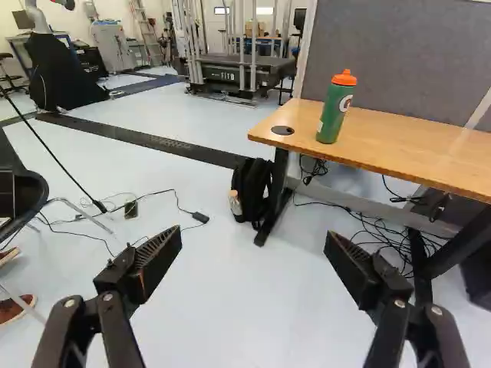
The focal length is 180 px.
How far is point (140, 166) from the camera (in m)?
1.68
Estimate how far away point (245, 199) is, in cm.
110.8
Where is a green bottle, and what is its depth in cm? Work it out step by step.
Location: (334, 106)
Endpoints: (325, 103), (347, 109)
Apparent size = sqrt((347 - 325)**2 + (109 - 103)**2) = 23 px
Actual size ~ 7.1 cm
Depth = focal length * actual size / apparent size = 180 * 7.1 / 23 = 55.6 cm
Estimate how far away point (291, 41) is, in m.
5.03
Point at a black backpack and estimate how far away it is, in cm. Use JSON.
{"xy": [252, 192], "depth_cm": 108.2}
